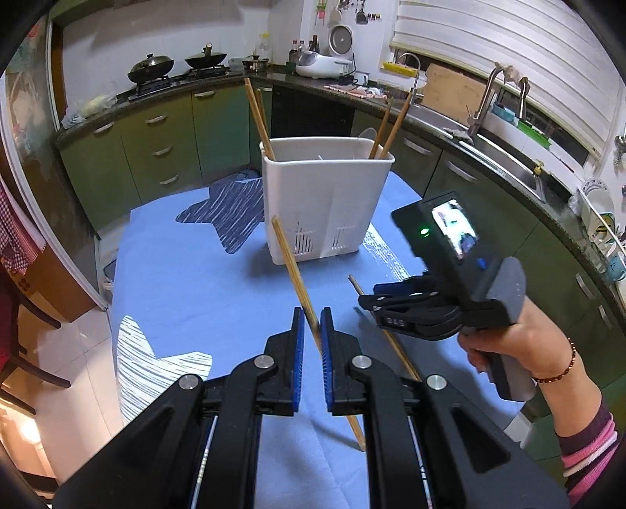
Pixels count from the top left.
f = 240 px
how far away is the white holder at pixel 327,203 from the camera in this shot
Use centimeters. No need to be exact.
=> around 27 cm
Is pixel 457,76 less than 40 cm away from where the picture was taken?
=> nope
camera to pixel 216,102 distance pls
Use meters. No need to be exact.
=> around 1.22 m
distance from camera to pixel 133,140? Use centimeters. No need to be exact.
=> around 100 cm
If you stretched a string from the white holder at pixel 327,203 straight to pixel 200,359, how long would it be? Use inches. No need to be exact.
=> around 9 in
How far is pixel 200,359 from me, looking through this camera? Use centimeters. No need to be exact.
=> around 23 cm
